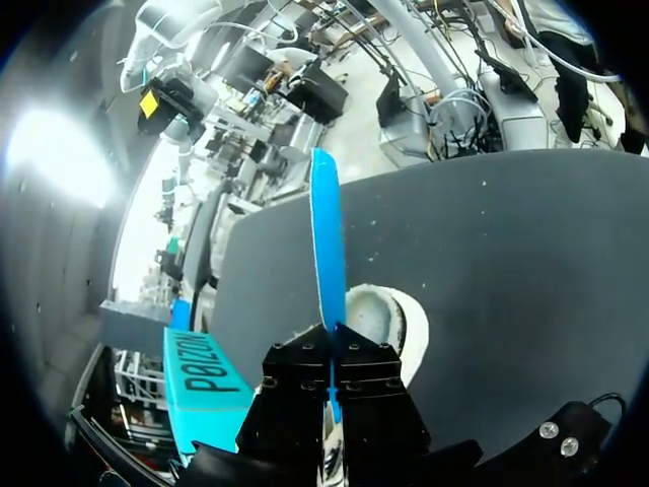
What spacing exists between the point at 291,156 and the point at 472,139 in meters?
1.567

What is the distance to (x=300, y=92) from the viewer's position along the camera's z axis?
5.257ft

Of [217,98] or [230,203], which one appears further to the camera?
[230,203]

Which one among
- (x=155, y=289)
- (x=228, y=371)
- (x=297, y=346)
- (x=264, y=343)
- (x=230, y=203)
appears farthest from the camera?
(x=155, y=289)

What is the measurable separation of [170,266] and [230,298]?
4446 millimetres

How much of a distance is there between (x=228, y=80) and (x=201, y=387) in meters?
2.397

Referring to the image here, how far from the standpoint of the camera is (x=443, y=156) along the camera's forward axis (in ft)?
2.737

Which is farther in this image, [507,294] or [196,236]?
[196,236]

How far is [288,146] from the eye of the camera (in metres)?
1.715

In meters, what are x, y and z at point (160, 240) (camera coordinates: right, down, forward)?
(-3.808, -0.194, 3.686)

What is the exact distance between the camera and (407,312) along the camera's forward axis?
0.475ft

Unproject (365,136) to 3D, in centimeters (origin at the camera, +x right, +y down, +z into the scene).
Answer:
(26.9, -87.7, 148.5)

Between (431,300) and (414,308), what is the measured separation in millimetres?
19

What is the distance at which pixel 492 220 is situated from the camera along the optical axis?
0.461ft

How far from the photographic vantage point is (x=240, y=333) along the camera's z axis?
15.92 inches

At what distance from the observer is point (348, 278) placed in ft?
0.780

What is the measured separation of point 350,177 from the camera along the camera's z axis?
4.802ft

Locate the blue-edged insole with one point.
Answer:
(327, 238)
